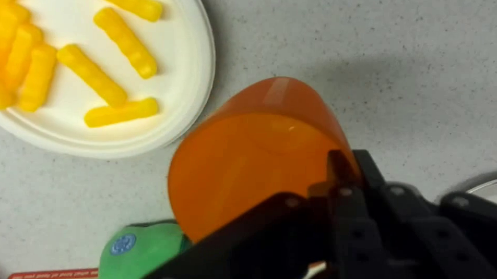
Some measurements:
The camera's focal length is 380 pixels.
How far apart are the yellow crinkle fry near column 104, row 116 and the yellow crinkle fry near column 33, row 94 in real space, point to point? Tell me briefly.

Roughly 49 millimetres in a straight line.

